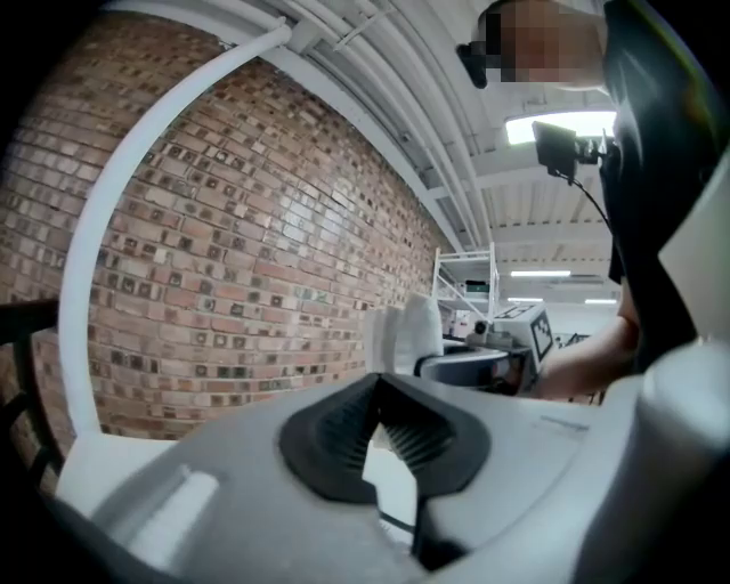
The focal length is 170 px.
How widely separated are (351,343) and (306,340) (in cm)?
32.3

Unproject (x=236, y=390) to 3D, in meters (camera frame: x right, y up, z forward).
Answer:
(-0.509, -0.394, 0.513)

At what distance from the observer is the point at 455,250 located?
324.5cm

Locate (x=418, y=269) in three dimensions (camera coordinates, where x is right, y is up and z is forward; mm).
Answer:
(539, 211, 1801)

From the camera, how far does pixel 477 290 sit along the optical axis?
1710mm

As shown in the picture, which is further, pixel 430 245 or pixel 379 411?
pixel 430 245

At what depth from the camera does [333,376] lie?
894 millimetres

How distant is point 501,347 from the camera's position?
15.9 centimetres

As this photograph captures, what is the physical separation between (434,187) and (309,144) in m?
2.077

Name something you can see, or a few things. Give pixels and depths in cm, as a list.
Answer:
- brick wall (228, 264): 53.3 cm

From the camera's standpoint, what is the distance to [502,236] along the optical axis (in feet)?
9.241

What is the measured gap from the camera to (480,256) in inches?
73.90

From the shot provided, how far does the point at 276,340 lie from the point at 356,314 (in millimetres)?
510

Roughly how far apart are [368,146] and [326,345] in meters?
1.548

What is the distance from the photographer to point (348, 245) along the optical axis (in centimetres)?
101.7

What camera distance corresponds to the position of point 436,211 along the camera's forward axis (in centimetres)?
230.6

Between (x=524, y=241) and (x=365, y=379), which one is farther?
(x=524, y=241)

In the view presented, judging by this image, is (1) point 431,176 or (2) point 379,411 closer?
(2) point 379,411
